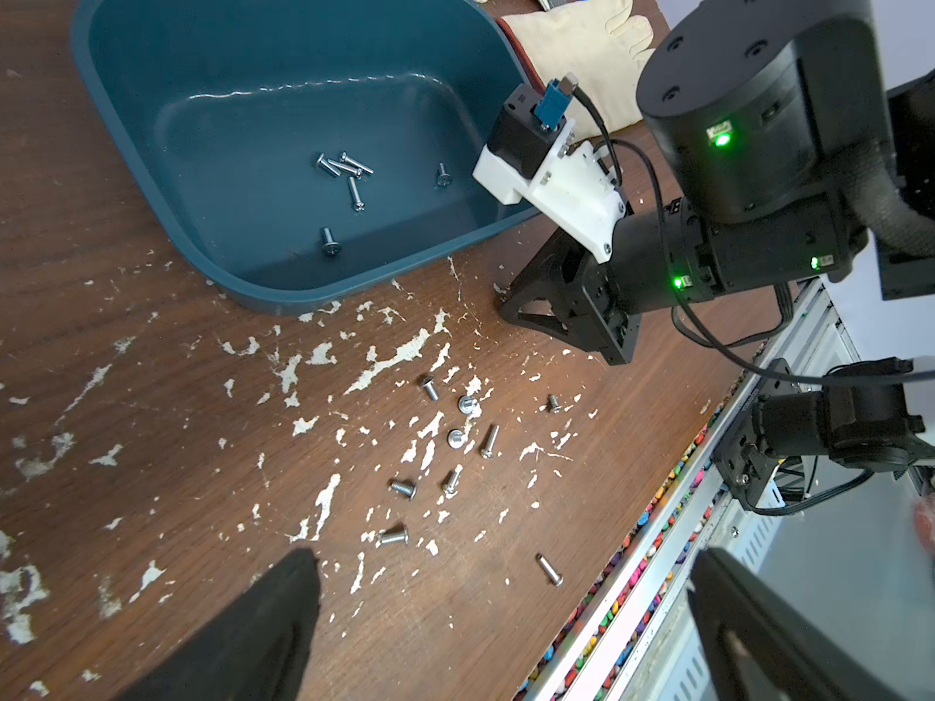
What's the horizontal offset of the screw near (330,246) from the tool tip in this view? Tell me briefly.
0.109 m left, more or less.

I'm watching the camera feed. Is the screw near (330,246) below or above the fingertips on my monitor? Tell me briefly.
The screw near (330,246) appears above the fingertips in the picture.

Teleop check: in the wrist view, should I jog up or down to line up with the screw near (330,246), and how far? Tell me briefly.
I'd say 0.028 m up.

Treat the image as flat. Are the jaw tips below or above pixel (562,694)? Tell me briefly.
In the image, the jaw tips are above pixel (562,694).

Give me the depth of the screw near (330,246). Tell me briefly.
Looks like 0.252 m.

